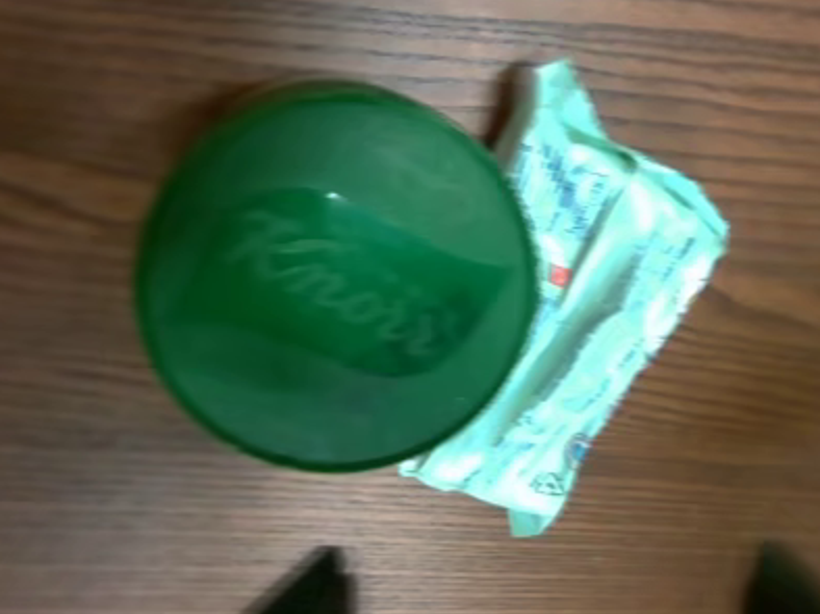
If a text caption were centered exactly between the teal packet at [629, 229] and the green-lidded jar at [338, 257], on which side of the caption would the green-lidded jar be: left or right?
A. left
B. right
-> A
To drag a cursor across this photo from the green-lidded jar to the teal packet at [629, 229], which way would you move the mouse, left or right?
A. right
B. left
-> A
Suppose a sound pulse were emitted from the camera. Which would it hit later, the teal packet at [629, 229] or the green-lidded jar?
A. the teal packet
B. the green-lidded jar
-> A
